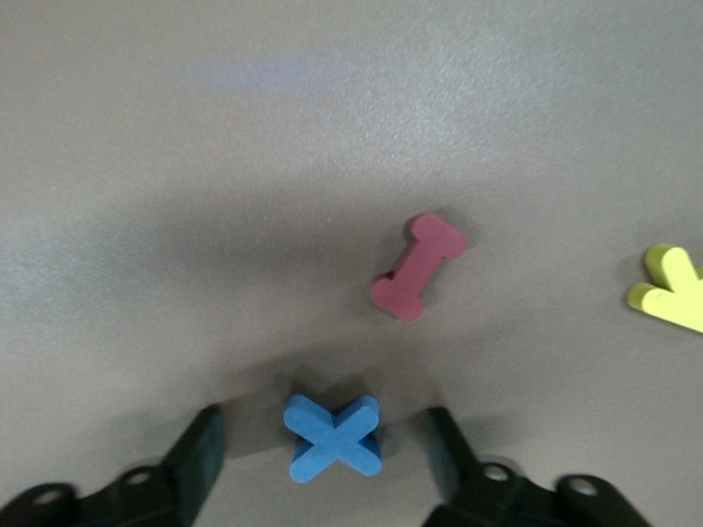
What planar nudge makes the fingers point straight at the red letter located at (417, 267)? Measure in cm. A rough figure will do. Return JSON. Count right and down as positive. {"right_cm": 3, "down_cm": -6}
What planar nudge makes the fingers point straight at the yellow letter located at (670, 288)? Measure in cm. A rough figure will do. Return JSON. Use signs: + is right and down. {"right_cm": 11, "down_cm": -6}
